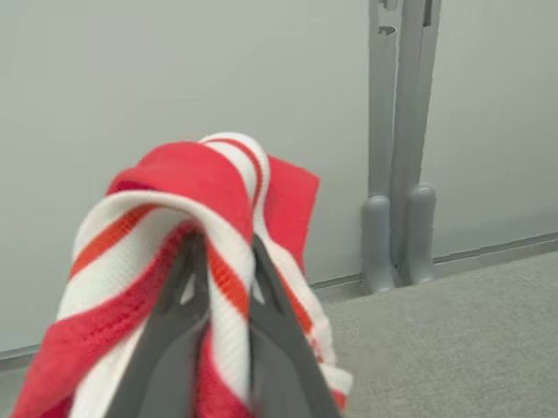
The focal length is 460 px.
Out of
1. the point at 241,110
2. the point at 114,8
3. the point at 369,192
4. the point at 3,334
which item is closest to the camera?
the point at 114,8

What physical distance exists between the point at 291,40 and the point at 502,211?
1.318ft

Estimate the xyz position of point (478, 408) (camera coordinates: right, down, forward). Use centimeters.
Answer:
(12.4, 12.5, 30.3)

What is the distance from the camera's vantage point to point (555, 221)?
28.43 inches

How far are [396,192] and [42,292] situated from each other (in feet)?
1.765

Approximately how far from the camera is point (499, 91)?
1.865ft

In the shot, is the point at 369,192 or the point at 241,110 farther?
the point at 369,192

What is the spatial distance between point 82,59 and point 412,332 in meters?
0.407

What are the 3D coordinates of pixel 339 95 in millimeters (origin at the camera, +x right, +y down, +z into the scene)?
(67, -129, 539)

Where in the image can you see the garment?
[172, 179]

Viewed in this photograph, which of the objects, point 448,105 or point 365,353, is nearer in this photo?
point 365,353

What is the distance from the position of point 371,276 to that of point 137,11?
0.492 metres

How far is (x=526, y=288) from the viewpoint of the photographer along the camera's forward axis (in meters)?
0.380

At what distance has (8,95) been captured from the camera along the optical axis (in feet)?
1.538

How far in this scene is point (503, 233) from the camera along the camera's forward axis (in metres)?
0.722

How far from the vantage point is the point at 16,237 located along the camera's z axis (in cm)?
59.0

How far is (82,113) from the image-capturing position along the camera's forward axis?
1.632 ft

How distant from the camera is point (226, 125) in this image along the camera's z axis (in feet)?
1.761
